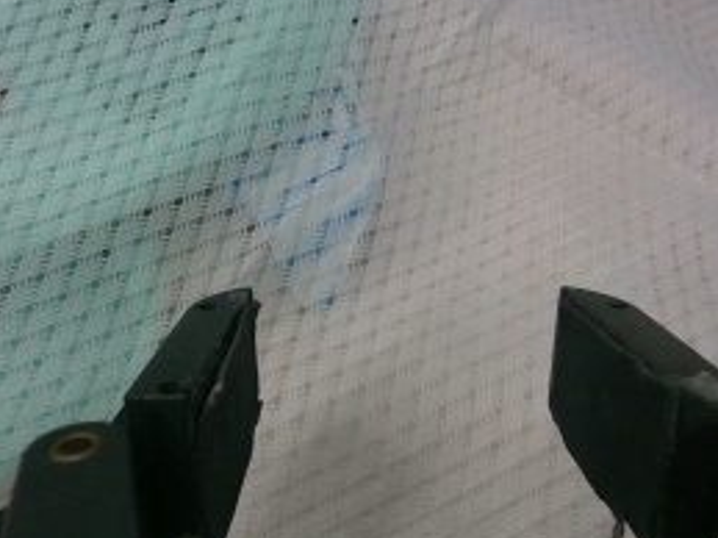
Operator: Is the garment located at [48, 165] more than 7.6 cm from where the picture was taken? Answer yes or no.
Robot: Yes.
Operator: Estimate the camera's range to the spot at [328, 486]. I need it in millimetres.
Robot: Roughly 136 mm from the viewpoint.
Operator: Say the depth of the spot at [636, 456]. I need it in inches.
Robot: Roughly 3.1 in.
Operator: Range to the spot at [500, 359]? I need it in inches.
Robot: That's 5.8 in.
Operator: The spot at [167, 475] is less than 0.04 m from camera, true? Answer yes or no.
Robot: No.
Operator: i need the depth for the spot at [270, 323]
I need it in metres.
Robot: Depth: 0.158 m.
